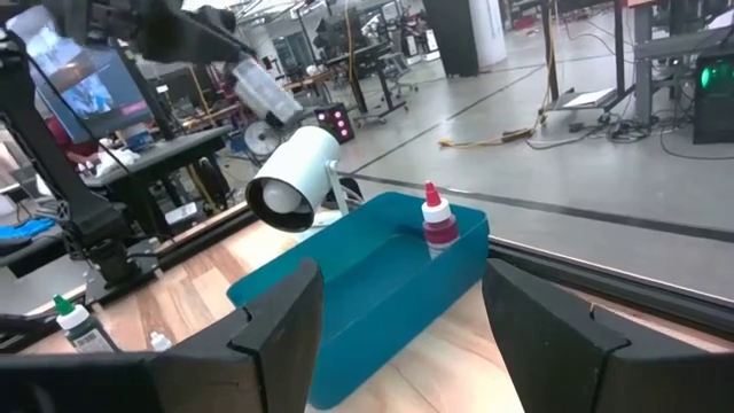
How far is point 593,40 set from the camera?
11.614 feet

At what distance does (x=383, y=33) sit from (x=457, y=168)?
2015 millimetres

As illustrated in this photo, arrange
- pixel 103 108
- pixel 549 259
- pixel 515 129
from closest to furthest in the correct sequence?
pixel 549 259
pixel 103 108
pixel 515 129

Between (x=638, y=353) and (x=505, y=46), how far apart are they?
5.08 meters

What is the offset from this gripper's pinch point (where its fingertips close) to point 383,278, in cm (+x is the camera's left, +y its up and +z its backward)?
(-0.9, -6.7, -35.4)

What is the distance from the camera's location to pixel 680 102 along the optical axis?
2.52m

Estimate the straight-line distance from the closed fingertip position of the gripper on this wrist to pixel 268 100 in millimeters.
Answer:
280

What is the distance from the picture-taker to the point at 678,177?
6.448 ft

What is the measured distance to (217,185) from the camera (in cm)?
196.3

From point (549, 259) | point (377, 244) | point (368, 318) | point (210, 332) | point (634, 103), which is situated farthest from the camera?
point (634, 103)

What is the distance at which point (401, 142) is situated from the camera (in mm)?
3837

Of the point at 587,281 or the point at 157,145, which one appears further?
the point at 157,145

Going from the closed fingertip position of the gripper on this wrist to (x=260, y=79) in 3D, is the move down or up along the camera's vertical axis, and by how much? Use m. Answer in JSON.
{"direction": "up", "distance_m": 0.137}

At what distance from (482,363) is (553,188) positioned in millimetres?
2216

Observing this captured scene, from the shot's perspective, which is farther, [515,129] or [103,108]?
[515,129]

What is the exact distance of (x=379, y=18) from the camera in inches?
155.59

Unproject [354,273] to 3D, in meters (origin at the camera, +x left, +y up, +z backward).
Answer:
(0.017, -0.085, -0.492)

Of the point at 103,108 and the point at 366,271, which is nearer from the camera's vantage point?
the point at 366,271

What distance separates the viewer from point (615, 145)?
250.3 cm

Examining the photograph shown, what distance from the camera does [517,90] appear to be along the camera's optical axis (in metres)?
4.12

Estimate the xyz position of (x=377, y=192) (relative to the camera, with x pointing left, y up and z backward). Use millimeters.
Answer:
(-77, 134, -2954)

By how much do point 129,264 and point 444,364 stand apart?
2.023ft

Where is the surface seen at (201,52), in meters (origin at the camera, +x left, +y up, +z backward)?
(0.149, 0.140, -0.331)

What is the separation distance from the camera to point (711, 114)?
209.0 centimetres

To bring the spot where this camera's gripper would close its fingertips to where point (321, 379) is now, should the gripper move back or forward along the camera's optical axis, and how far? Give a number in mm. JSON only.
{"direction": "forward", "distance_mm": 189}

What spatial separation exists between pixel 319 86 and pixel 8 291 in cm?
390.1

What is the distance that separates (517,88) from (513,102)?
1.386 ft
